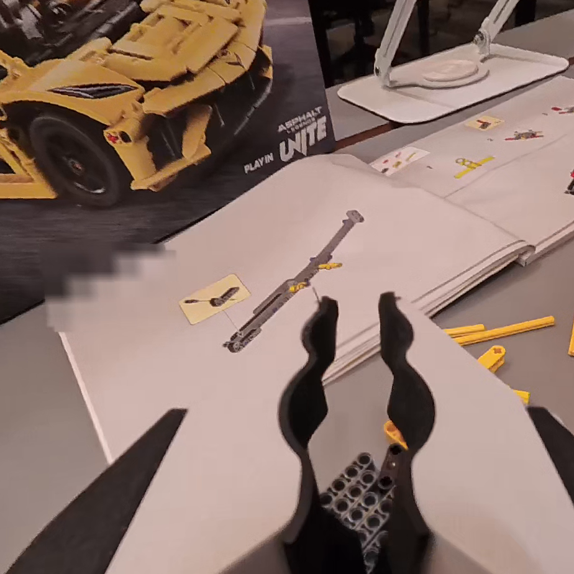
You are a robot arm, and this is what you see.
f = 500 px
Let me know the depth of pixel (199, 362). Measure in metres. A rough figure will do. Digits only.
0.29

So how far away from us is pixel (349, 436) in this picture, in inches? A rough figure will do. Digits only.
9

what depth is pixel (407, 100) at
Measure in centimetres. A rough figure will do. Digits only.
55

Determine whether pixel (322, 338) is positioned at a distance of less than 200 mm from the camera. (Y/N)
Y.

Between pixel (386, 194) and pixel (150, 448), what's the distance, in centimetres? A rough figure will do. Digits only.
31

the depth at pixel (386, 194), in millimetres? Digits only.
365

